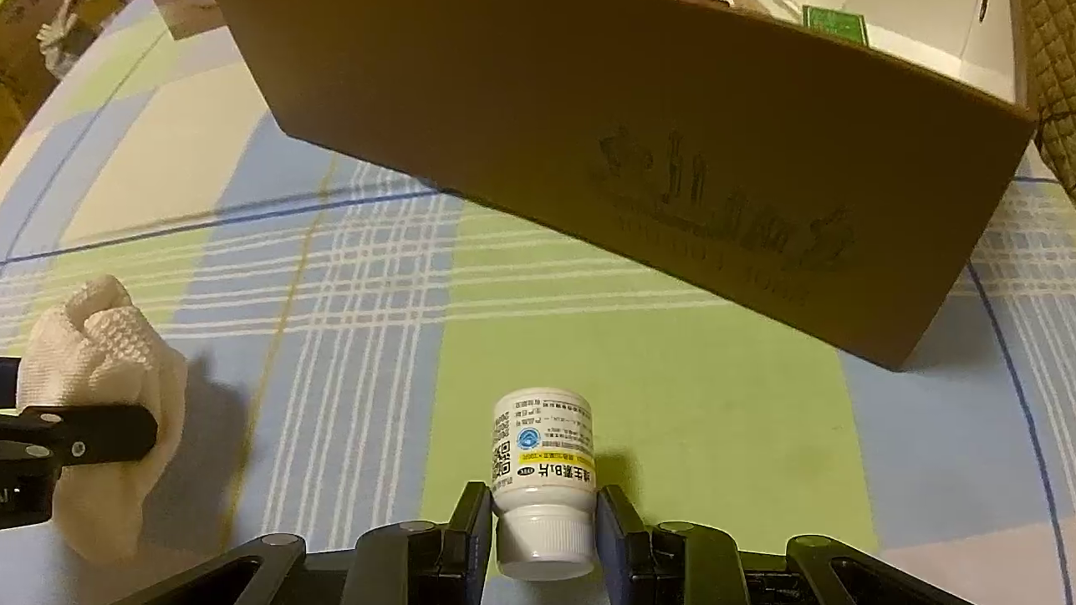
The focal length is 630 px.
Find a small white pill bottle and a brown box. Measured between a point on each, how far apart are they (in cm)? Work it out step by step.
Small white pill bottle: pixel (542, 426), depth ≈ 14.2 cm
Brown box: pixel (820, 180), depth ≈ 15.7 cm
Difference across the image ≈ 10.0 cm
Depth difference = 15.7 - 14.2 = 1.5 cm
Total distance = √(difference across the image² + depth difference²) = √(10.0² + 1.5²) = 10.1 cm
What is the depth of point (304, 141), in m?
0.320
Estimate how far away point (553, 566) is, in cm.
13.0
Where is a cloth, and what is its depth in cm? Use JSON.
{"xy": [91, 350], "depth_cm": 16.0}
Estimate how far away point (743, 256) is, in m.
0.201
